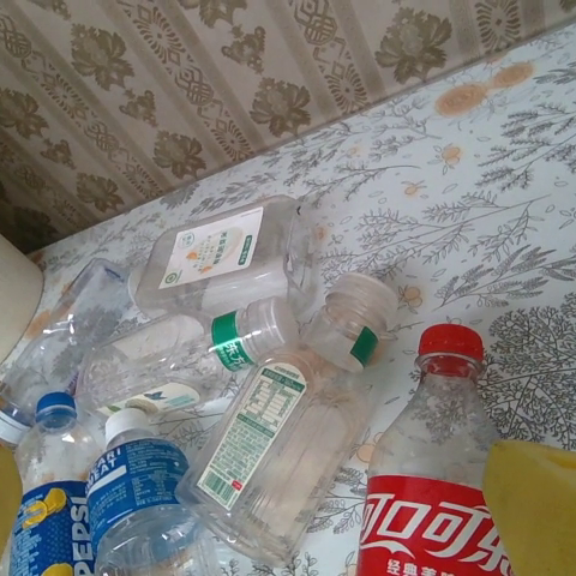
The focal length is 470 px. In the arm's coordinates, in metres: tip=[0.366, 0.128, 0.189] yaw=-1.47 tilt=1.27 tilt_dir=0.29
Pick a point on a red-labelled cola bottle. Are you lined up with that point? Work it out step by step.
Red-labelled cola bottle: at (435, 481)
Spot straight below the gripper: below the picture
Gap right in the picture ≈ 0.014 m
Gap up in the picture ≈ 0.031 m
Picture right, in the arm's axes = (cos(yaw), sin(yaw)) = (cos(-1.47), sin(-1.47)) = (0.101, -0.995)
Picture up, in the arm's axes = (-sin(yaw), cos(yaw)) = (0.995, 0.101)
Move = gap right × picture right + gap up × picture up = 0.014 × (0.101, -0.995) + 0.031 × (0.995, 0.101) = (0.032, -0.011) m
New position = tip + move = (0.366, 0.128) + (0.032, -0.011) = (0.398, 0.117) m
Length of the move = √(0.032² + (-0.011)²) = 0.034 m
Lined up (within 0.02 m)? 0.034 ≥ 0.02, so no
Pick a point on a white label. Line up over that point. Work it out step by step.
White label: at (251, 429)
Spot straight below the gripper: below the picture
Gap right in the picture ≈ -0.067 m
Gap up in the picture ≈ 0.076 m
Picture right, in the arm's axes = (cos(yaw), sin(yaw)) = (cos(-1.47), sin(-1.47)) = (0.101, -0.995)
Picture up, in the arm's axes = (-sin(yaw), cos(yaw)) = (0.995, 0.101)
Move = gap right × picture right + gap up × picture up = -0.067 × (0.101, -0.995) + 0.076 × (0.995, 0.101) = (0.069, 0.074) m
New position = tip + move = (0.366, 0.128) + (0.069, 0.074) = (0.435, 0.202) m
Length of the move = √(0.069² + 0.074²) = 0.101 m
Lined up before moving (within 0.02 m)? 0.101 ≥ 0.02, so no
